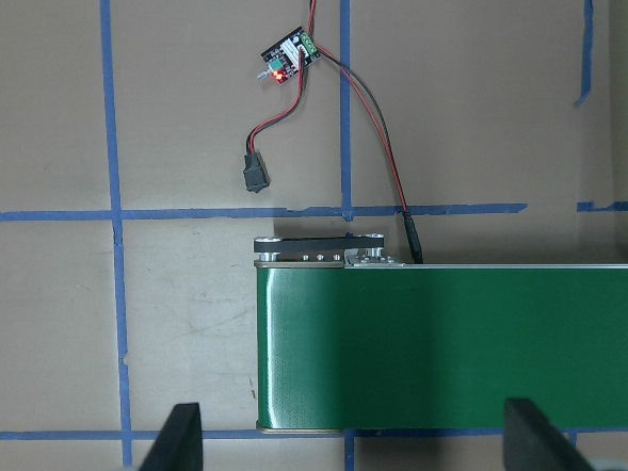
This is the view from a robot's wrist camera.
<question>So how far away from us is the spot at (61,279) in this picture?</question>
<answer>Around 51.8 cm.</answer>
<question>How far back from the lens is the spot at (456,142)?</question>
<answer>Around 50.6 cm.</answer>
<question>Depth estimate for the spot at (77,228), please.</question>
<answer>Around 51.3 cm.</answer>
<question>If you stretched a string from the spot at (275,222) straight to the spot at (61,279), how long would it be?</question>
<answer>Around 23.4 cm.</answer>
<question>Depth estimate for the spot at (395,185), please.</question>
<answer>Around 50.9 cm.</answer>
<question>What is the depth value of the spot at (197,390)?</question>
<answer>Around 52.9 cm.</answer>
